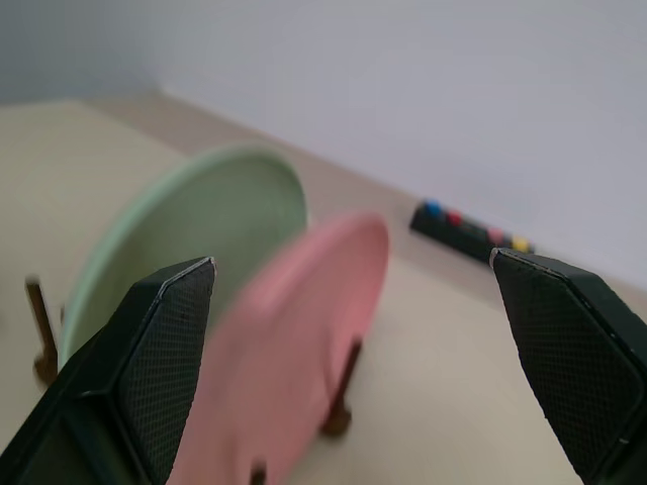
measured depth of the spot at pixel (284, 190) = 0.240 m.
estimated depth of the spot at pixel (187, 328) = 0.080 m.
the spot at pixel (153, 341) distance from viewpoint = 0.066 m.
